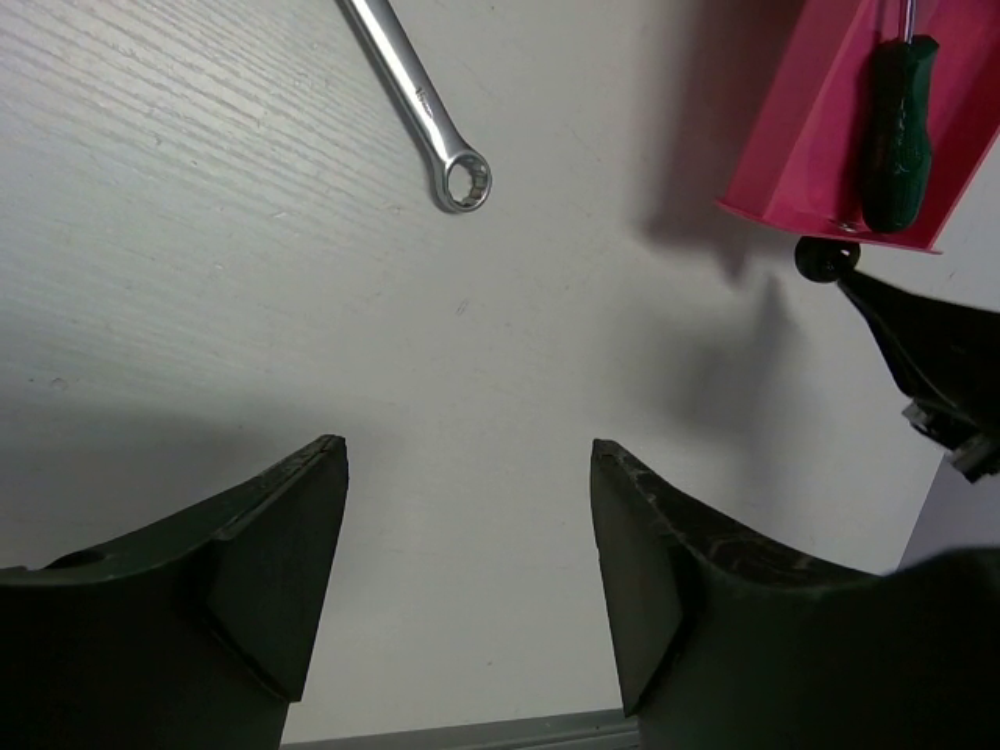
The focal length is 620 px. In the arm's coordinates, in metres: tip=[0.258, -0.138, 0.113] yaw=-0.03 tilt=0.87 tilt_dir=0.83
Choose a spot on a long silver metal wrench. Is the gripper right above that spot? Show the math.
Long silver metal wrench: pixel (449, 155)
Spot straight below the gripper: (309, 370)
Error right in the image ≈ 0.055 m
Error up in the image ≈ 0.077 m
Image right, in the arm's axes = (cos(yaw), sin(yaw)) = (cos(-0.03), sin(-0.03)) = (1.000, -0.030)
Image up, in the arm's axes = (-sin(yaw), cos(yaw)) = (0.030, 1.000)
Move = error right × image right + error up × image up = 0.055 × (1.000, -0.030) + 0.077 × (0.030, 1.000) = (0.057, 0.075) m
New position = tip + move = (0.258, -0.138) + (0.057, 0.075) = (0.315, -0.063) m
Distance to move = √(0.057² + 0.075²) = 0.094 m
Lined up (within 0.02 m)? 0.094 ≥ 0.02, so no
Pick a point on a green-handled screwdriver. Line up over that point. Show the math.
Green-handled screwdriver: pixel (894, 175)
Spot straight below the gripper: (309, 370)
Error right in the image ≈ 0.278 m
Error up in the image ≈ 0.075 m
Image right, in the arm's axes = (cos(yaw), sin(yaw)) = (cos(-0.03), sin(-0.03)) = (1.000, -0.030)
Image up, in the arm's axes = (-sin(yaw), cos(yaw)) = (0.030, 1.000)
Move = error right × image right + error up × image up = 0.278 × (1.000, -0.030) + 0.075 × (0.030, 1.000) = (0.280, 0.067) m
New position = tip + move = (0.258, -0.138) + (0.280, 0.067) = (0.538, -0.071) m
Distance to move = √(0.280² + 0.067²) = 0.288 m
Lined up before moving (within 0.02 m)? 0.288 ≥ 0.02, so no
